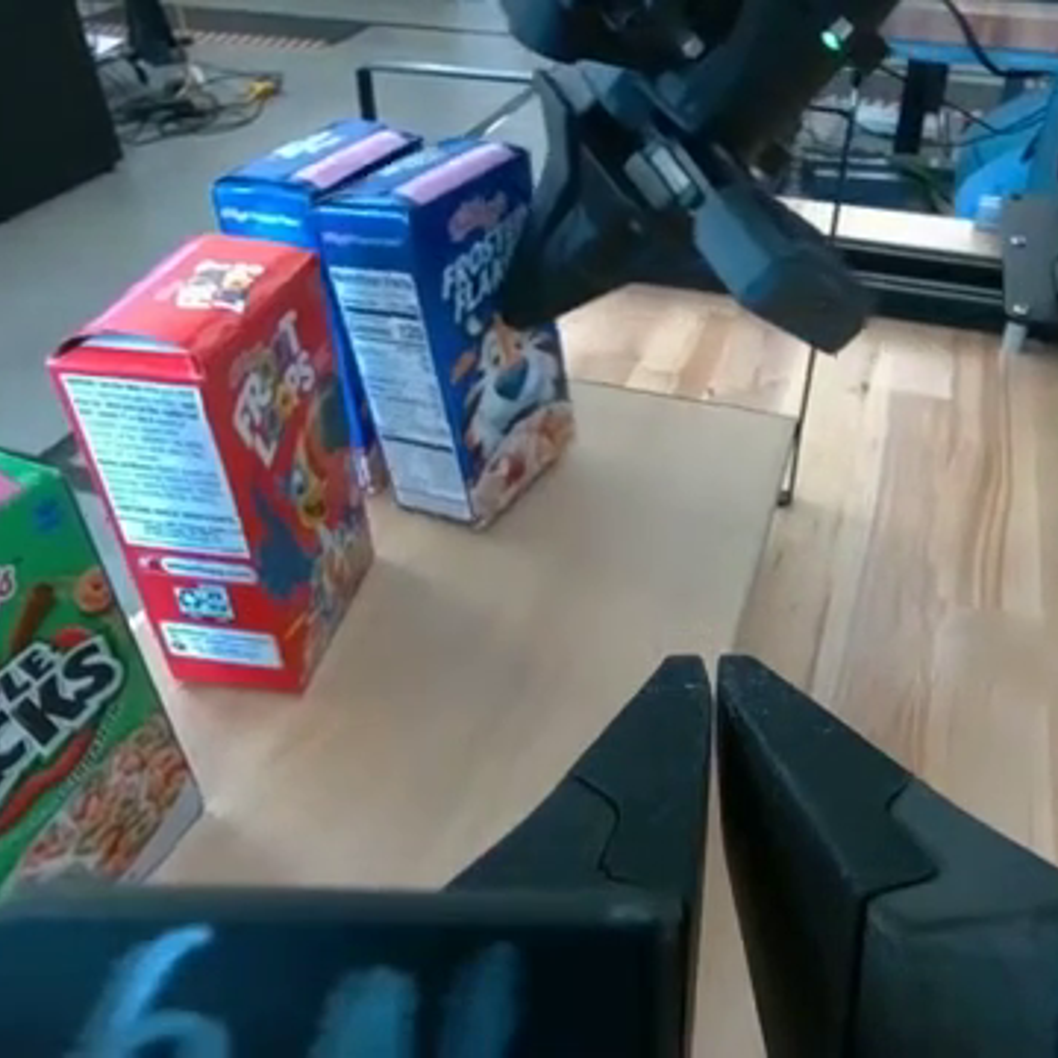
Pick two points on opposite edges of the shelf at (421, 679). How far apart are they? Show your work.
Real span ~ 24.5 cm
Opposite edges: (207, 806), (774, 472)
Apparent span = sqrt((774 - 207)**2 + (806 - 472)**2) = 658 px
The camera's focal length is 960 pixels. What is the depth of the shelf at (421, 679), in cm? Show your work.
Depth = focal length * real span / apparent span = 960 * 24.5 / 658 = 35.7 cm
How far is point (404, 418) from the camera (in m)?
0.34
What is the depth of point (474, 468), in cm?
34.9
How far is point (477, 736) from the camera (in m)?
0.29
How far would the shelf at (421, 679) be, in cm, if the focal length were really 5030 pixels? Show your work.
Depth = focal length * real span / apparent span = 5030 * 24.5 / 658 = 187.3 cm
